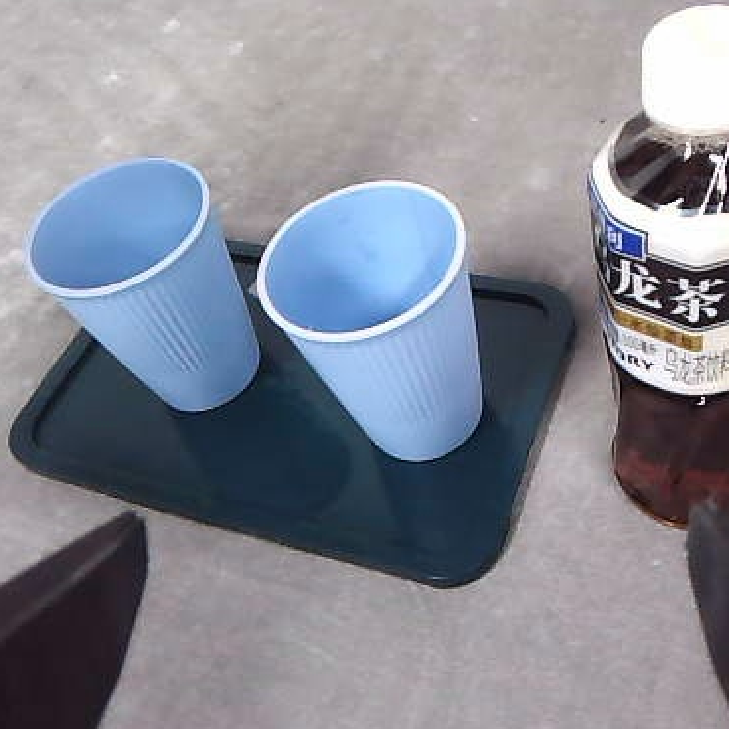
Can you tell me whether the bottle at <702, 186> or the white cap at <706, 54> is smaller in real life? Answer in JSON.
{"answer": "white cap"}

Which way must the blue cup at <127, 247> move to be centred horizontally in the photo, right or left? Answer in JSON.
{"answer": "right"}

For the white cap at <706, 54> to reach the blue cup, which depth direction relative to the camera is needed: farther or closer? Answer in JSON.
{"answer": "farther"}

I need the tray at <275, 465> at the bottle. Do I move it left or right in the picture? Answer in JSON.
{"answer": "right"}

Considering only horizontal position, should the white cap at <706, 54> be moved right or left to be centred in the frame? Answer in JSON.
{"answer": "left"}

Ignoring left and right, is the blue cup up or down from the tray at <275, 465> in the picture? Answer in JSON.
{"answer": "up"}

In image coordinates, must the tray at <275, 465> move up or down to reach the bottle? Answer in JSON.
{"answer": "up"}

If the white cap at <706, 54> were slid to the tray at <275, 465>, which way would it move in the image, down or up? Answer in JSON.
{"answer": "down"}

